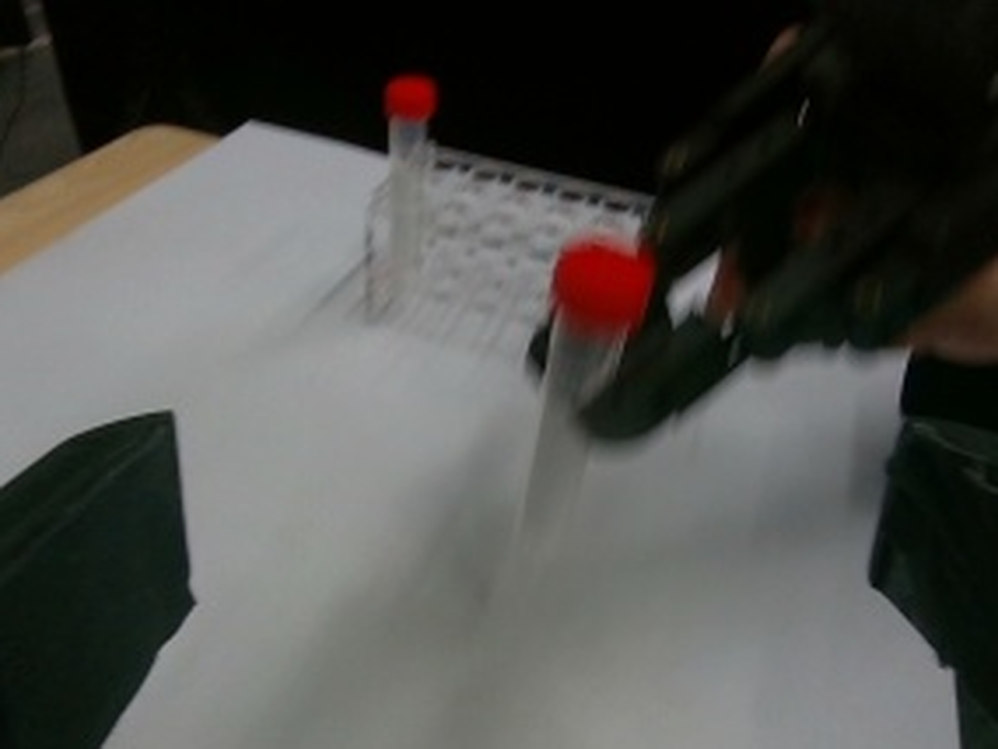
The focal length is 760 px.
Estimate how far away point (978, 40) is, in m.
0.15
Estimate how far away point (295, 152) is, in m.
0.57
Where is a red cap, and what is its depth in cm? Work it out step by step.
Location: (604, 271)
Edge pixels: (555, 285), (649, 285)
Size in pixels = 649 − 555 = 94 px
True size ≈ 2.0 cm
Distance from the camera = focal length × true size / size in pixels = 760 × 2.0 / 94 = 16.2 cm
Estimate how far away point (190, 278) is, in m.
0.44
